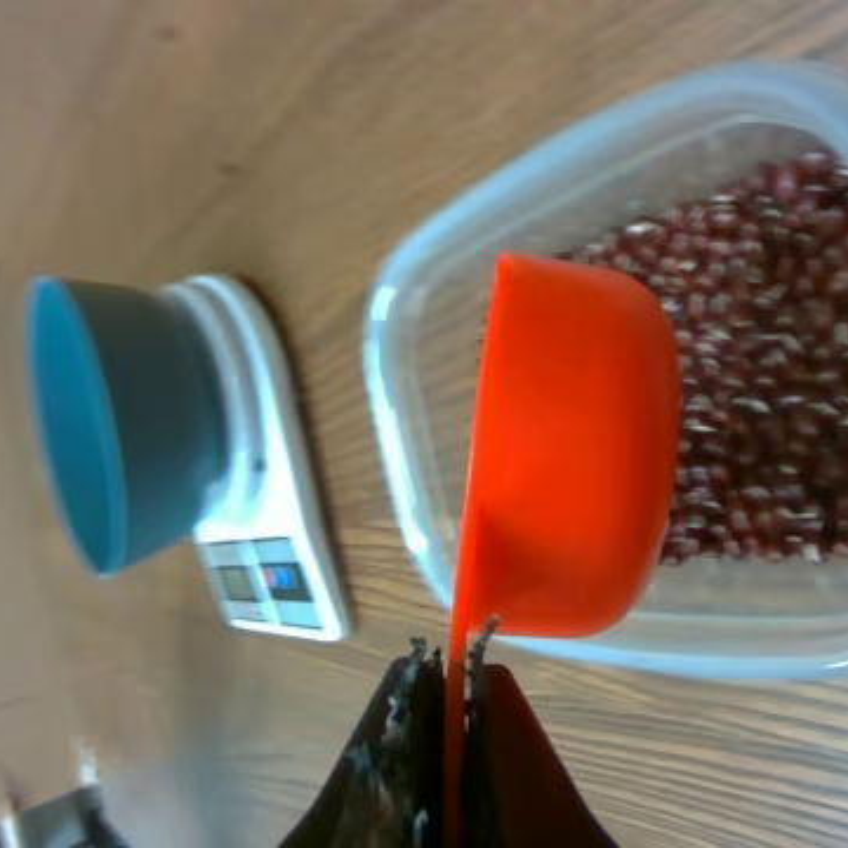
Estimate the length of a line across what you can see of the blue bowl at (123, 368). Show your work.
True size ~ 13.8 cm
Opposite edges: (105, 286), (155, 552)
Size in pixels = sqrt((155 - 105)**2 + (552 - 286)**2) = 271 px
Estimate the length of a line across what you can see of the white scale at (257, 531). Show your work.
True size ~ 21.6 cm
Opposite edges: (200, 277), (284, 635)
Size in pixels = sqrt((284 - 200)**2 + (635 - 277)**2) = 368 px
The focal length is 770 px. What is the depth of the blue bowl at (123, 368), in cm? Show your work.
Distance = focal length * true size / size in pixels = 770 * 13.8 / 271 = 39.2 cm
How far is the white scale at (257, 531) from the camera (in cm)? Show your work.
Distance = focal length * true size / size in pixels = 770 * 21.6 / 368 = 45.2 cm
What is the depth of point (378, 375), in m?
0.228
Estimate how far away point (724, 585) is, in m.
0.202
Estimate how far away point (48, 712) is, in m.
1.085
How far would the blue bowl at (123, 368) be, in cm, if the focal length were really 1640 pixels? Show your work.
Distance = focal length * true size / size in pixels = 1640 * 13.8 / 271 = 83.5 cm
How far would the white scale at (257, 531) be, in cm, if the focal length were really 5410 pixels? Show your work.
Distance = focal length * true size / size in pixels = 5410 * 21.6 / 368 = 317.5 cm
